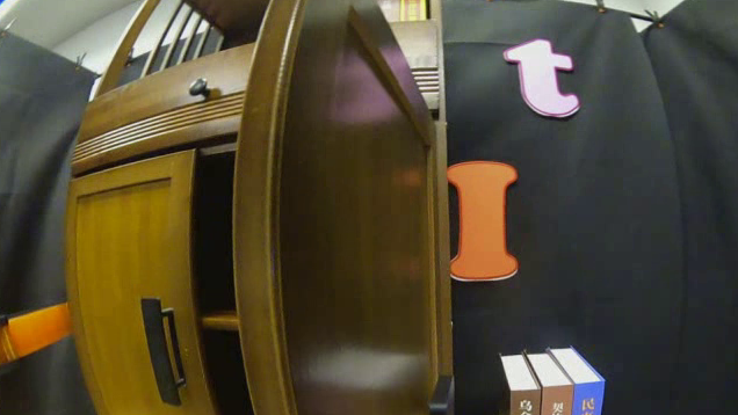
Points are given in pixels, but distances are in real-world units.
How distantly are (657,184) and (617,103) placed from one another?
0.30 m

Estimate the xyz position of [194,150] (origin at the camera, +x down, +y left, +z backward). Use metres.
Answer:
(-0.092, 0.229, -0.445)

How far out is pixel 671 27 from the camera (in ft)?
2.64

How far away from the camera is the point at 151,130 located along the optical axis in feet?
1.54

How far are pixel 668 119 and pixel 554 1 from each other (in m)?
0.60

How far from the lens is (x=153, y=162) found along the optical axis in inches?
17.89

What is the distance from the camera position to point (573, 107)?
0.92 meters

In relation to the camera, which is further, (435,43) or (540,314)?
(540,314)

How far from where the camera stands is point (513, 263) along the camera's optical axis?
88.5cm

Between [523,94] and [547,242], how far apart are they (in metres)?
0.48

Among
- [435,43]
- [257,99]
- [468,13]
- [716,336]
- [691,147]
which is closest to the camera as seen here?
[257,99]

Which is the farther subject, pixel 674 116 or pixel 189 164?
pixel 674 116

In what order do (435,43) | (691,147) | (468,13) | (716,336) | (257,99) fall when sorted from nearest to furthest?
1. (257,99)
2. (435,43)
3. (716,336)
4. (691,147)
5. (468,13)

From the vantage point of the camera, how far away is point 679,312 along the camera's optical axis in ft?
2.37

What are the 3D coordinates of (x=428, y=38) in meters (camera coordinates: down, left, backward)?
(-0.242, -0.063, -0.416)

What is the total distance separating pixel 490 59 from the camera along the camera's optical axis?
98.5 centimetres

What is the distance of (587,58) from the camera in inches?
36.94

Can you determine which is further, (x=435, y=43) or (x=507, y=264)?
(x=507, y=264)

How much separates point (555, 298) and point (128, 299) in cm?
93.5

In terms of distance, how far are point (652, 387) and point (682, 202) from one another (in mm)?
630

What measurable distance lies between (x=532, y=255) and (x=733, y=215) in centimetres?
59.3

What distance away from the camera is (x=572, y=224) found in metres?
0.87

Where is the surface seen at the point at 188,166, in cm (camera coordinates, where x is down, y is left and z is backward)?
(-6.9, 23.5, -44.3)
